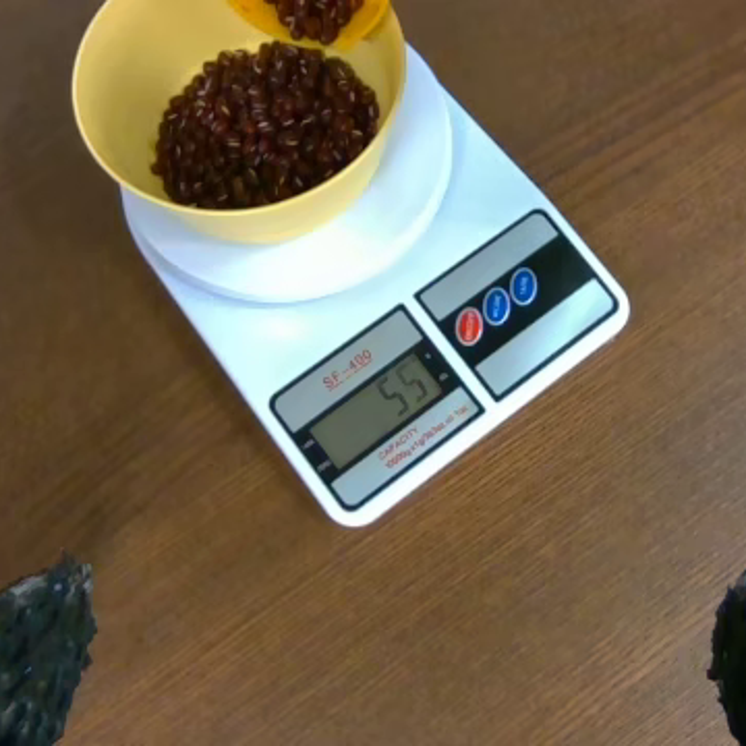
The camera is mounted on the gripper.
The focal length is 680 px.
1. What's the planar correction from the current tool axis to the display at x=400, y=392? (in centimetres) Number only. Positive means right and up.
[-0.5, -5.4]
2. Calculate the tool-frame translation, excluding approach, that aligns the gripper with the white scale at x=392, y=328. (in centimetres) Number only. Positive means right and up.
[-0.8, -3.2]
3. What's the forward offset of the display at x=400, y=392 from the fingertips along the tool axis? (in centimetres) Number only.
17.0
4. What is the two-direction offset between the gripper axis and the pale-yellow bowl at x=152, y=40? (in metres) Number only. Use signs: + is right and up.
[-0.103, 0.075]
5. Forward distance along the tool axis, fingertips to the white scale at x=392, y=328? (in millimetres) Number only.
185
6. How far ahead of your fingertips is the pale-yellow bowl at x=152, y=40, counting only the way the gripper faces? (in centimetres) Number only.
22.4
